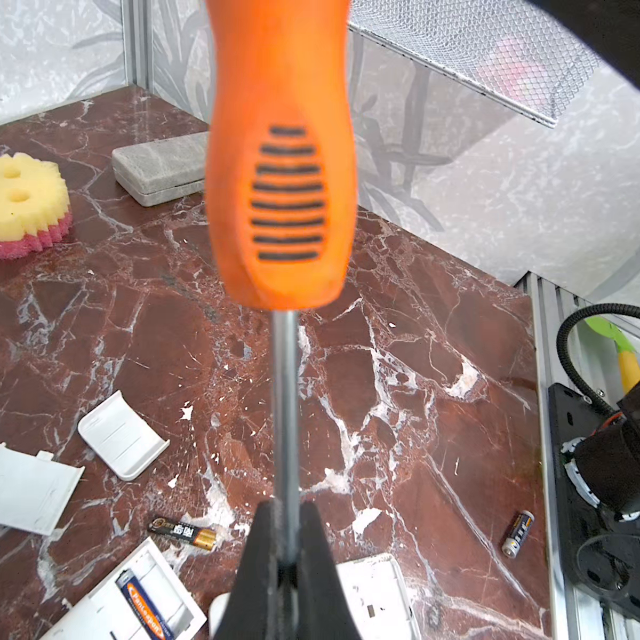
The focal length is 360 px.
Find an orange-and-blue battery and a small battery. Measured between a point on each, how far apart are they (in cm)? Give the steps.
Orange-and-blue battery: at (129, 588), depth ≈ 19.9 cm
Small battery: at (524, 521), depth ≈ 30.0 cm
Difference across the image ≈ 28.5 cm
Depth difference = 30.0 - 19.9 = 10.1 cm
Total distance = √(difference across the image² + depth difference²) = √(28.5² + 10.1²) = 30.2 cm
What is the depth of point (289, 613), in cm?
6.6
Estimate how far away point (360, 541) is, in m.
0.263
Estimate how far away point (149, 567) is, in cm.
20.8
